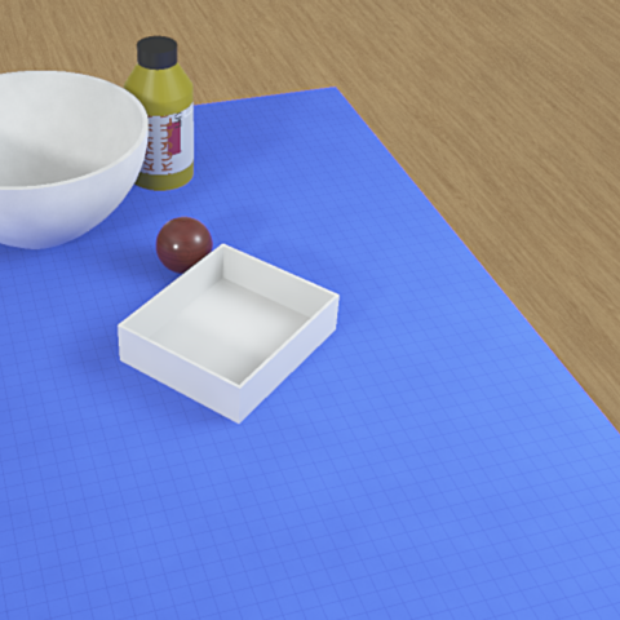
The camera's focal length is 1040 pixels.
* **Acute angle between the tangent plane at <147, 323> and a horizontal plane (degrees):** 90 deg
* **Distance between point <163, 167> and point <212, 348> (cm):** 19 cm
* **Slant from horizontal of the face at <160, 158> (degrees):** 90 deg
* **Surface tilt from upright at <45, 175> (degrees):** 48 deg
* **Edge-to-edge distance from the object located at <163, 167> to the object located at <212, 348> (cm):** 12 cm
